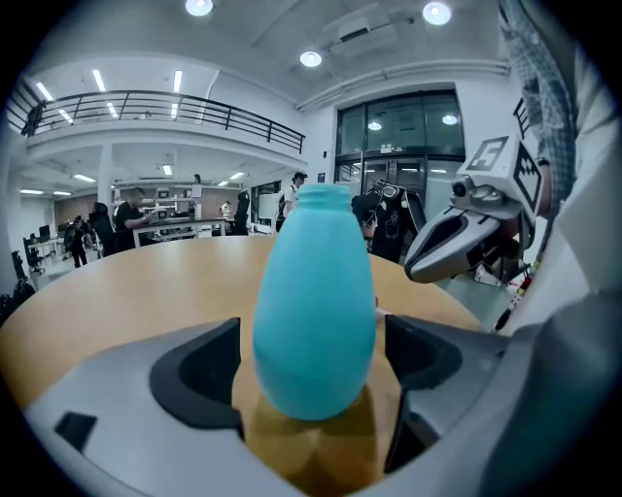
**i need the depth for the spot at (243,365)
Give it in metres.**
0.107 m

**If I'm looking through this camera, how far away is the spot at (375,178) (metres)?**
3.325 m

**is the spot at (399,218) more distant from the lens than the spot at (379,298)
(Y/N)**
Y

